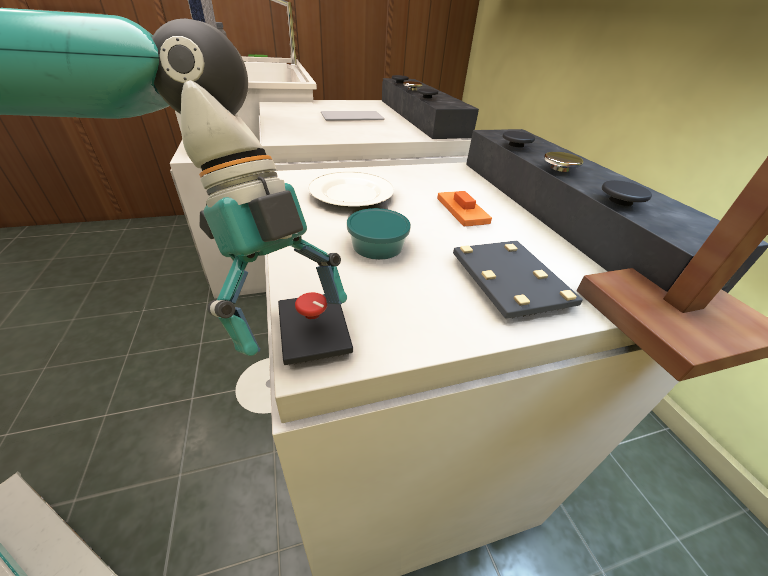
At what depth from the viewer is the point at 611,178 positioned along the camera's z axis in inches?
25.76

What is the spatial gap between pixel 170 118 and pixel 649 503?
3.031 meters

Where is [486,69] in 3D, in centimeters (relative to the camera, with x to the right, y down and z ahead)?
(67.4, -143.6, 226.1)

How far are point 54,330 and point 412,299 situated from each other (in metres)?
1.946

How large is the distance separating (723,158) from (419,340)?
1371mm

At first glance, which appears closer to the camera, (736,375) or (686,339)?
(686,339)

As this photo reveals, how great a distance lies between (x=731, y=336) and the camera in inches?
16.32

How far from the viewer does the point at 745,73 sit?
1.048m

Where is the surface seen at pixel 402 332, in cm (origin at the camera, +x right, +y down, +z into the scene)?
(2.3, 5.6, 43.1)

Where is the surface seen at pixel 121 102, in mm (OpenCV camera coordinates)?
(-203, -144, 266)

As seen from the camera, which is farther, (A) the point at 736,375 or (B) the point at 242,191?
(A) the point at 736,375

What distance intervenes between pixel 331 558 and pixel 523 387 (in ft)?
1.821

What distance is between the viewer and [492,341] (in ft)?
1.402

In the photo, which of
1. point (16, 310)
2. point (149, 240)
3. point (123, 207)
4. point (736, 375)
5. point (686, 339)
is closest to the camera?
point (686, 339)

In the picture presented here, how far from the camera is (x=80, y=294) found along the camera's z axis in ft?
5.929

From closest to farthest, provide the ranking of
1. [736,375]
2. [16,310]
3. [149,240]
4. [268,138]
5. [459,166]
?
[459,166] → [268,138] → [736,375] → [16,310] → [149,240]

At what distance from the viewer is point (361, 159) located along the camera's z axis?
107.5 centimetres

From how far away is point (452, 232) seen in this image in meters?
0.640

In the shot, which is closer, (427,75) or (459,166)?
(459,166)

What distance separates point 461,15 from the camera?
2.257m

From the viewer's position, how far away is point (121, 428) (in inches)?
49.63

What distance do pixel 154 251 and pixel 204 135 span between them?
2.292 metres

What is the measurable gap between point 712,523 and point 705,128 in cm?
130.9
